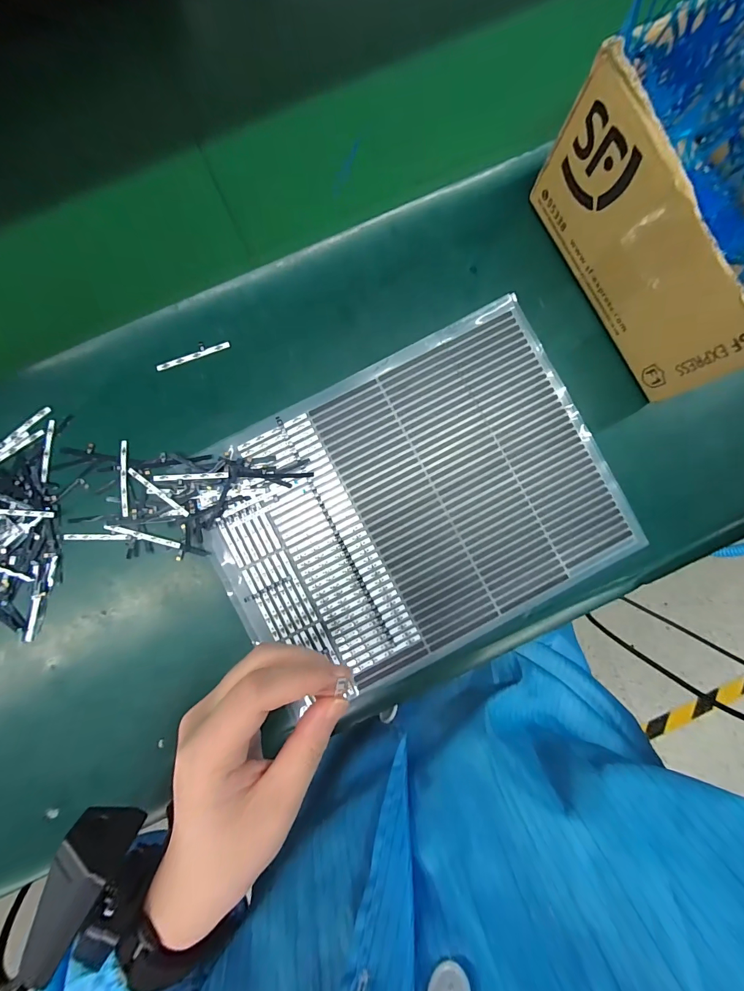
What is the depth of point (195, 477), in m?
0.288
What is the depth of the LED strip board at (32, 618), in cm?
29.2
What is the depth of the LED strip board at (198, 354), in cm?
29.9
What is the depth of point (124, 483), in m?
0.292
